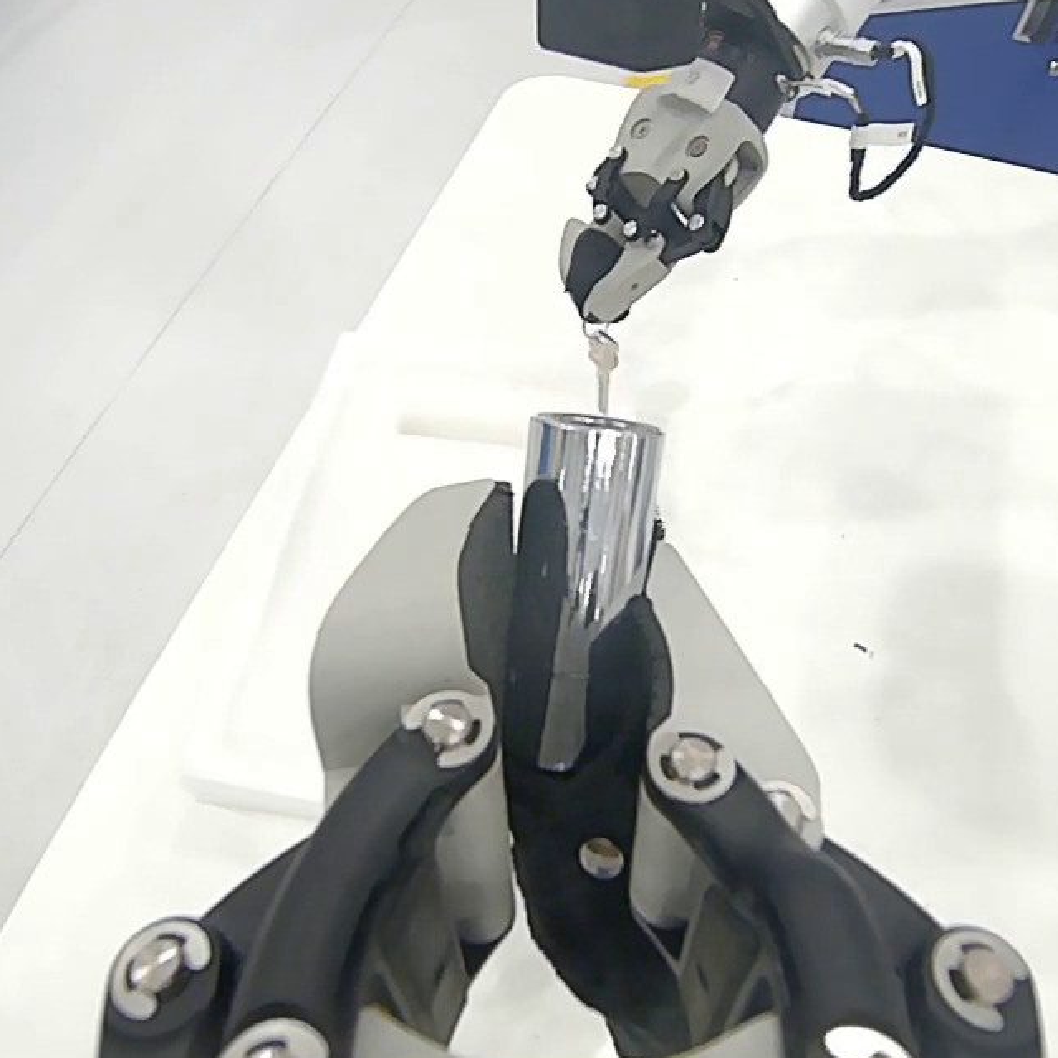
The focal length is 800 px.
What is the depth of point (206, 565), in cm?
118.2
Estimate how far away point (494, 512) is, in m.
0.126
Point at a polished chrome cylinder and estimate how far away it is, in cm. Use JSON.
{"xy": [600, 464], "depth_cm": 11.8}
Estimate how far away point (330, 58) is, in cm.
185.4
